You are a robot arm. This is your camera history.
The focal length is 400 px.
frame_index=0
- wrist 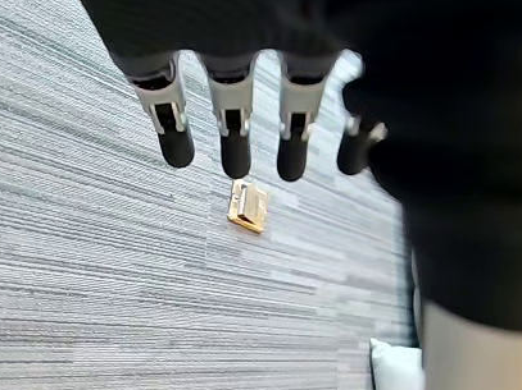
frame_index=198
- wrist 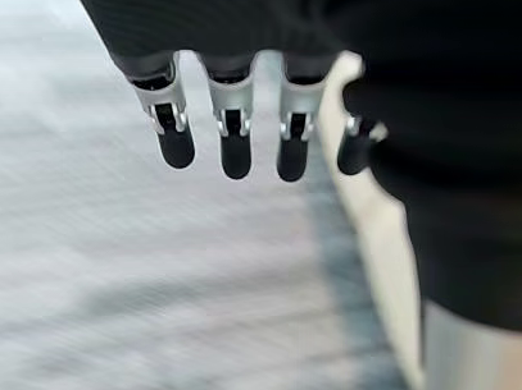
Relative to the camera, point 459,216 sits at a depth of 56mm.
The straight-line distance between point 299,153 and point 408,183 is 132mm.
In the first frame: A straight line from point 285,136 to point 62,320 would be 599mm long.
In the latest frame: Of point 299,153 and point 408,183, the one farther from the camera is point 299,153.
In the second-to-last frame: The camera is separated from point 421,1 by 54mm.
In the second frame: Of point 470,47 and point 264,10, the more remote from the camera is point 264,10.
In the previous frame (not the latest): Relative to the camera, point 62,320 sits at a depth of 635mm.
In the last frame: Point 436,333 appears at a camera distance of 68mm.
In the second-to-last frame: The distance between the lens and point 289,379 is 898mm.
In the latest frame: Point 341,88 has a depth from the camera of 72mm.
